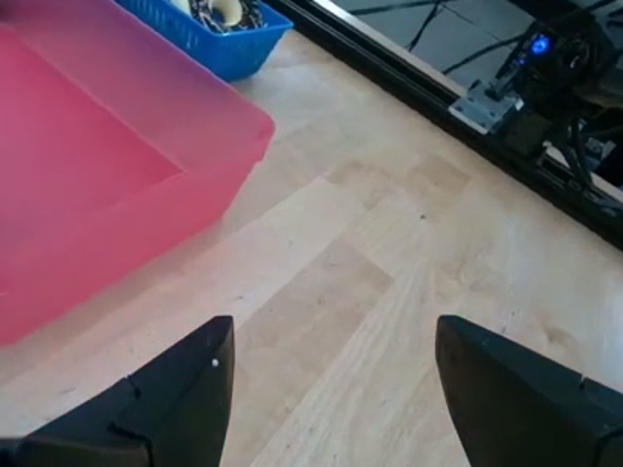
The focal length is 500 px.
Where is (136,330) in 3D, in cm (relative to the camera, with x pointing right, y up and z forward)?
(-8.2, -4.6, 22.7)

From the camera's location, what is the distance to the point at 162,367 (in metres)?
0.08

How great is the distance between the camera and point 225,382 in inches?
3.65

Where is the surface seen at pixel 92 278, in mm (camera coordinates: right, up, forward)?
(-98, -20, 217)

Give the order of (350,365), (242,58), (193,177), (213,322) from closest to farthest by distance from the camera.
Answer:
(213,322), (193,177), (350,365), (242,58)

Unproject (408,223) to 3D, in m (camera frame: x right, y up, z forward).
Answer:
(0.075, 0.008, 0.392)

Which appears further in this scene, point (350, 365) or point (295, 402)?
point (350, 365)

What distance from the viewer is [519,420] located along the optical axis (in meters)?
0.08

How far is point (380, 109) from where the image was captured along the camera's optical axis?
21.09 inches

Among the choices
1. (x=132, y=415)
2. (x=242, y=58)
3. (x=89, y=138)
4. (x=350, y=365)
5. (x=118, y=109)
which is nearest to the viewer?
(x=132, y=415)

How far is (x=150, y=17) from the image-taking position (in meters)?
0.39

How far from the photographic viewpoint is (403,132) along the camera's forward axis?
0.52m

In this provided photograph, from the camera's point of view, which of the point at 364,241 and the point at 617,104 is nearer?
the point at 364,241

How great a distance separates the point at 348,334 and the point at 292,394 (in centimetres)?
5.7

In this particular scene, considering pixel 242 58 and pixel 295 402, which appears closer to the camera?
pixel 295 402

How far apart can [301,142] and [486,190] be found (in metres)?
0.20

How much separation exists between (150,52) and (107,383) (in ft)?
0.67

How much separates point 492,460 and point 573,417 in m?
0.03

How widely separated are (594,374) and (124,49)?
1.267 ft

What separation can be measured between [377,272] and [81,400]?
20.0 cm

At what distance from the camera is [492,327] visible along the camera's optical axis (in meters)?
0.34

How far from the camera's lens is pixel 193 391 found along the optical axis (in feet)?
0.24

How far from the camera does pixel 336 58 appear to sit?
0.59m
